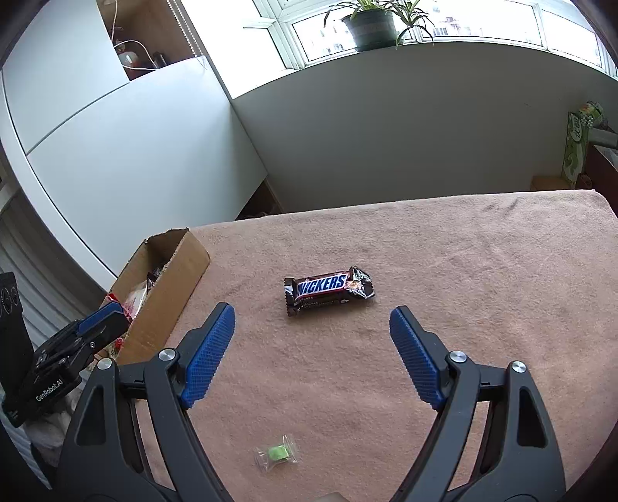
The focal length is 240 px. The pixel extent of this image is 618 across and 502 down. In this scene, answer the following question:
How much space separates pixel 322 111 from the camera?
625 mm

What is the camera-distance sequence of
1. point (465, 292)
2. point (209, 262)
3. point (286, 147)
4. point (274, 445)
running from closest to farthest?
point (274, 445) < point (465, 292) < point (209, 262) < point (286, 147)

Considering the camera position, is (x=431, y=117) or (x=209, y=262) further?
(x=431, y=117)

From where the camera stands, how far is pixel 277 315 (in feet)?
0.773

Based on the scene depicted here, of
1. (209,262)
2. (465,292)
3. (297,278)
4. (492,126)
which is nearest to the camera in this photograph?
(465,292)

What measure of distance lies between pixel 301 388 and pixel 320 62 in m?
0.711

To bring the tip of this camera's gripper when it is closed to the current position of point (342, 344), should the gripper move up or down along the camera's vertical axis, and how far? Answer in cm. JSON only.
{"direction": "down", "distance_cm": 5.0}

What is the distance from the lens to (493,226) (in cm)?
20.2

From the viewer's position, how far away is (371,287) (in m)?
0.213

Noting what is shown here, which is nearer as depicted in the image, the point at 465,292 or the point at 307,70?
the point at 465,292

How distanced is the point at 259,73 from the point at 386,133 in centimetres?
59.8

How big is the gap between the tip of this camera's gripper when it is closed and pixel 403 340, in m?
0.054

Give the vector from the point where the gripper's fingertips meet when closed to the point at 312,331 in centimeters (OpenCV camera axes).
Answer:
(0.1, 4.4, 8.0)

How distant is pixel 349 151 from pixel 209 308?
616 millimetres

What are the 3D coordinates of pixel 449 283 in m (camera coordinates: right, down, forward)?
(0.126, 0.036, 0.187)

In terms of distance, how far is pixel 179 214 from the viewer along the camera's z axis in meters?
0.527

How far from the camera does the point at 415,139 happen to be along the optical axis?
1.969 ft

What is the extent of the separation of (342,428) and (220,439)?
0.113 meters

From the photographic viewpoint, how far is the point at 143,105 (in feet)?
1.302

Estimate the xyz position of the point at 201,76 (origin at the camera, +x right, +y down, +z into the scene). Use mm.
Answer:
(-336, -517, 541)

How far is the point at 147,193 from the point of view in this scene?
1.446 ft

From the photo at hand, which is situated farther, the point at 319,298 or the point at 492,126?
the point at 492,126

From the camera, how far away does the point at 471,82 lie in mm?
411

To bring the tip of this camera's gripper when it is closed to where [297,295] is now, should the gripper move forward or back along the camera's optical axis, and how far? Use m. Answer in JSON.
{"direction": "forward", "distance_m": 0.097}

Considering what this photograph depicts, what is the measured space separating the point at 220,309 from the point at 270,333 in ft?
0.434

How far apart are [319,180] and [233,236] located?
51.4 centimetres

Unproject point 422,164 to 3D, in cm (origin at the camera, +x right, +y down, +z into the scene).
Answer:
(34.8, -24.6, 65.0)
